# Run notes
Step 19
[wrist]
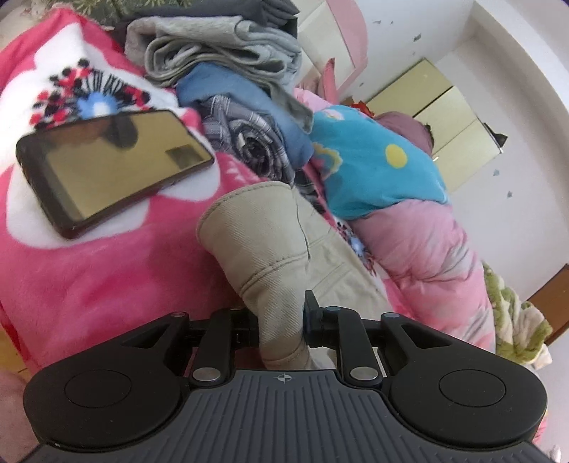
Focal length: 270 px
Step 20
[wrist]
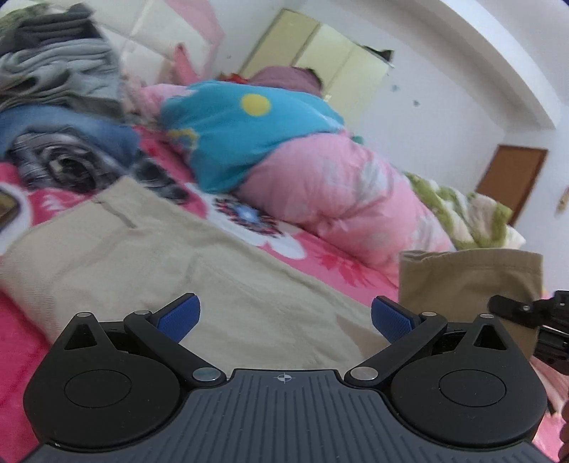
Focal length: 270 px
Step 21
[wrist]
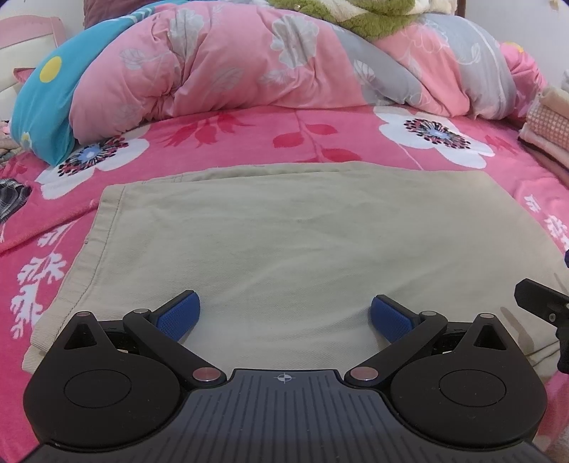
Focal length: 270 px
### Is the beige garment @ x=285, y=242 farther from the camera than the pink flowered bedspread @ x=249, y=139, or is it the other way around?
pink flowered bedspread

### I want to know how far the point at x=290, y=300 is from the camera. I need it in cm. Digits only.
14.7

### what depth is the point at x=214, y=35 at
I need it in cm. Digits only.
32.7

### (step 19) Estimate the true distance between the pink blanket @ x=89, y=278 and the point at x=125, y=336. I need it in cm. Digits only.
4.7

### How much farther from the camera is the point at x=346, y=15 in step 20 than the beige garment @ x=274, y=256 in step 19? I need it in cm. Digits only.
188.2

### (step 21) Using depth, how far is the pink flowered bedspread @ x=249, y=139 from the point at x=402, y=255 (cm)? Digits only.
27.4

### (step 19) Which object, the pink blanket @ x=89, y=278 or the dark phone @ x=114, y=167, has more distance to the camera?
dark phone

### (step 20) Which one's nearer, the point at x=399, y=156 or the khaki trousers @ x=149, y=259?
khaki trousers @ x=149, y=259

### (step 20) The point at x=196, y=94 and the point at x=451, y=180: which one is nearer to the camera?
point at x=196, y=94

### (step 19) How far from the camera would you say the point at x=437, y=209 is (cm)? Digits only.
54.9

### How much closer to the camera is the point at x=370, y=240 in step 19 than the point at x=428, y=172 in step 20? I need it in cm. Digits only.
193.7

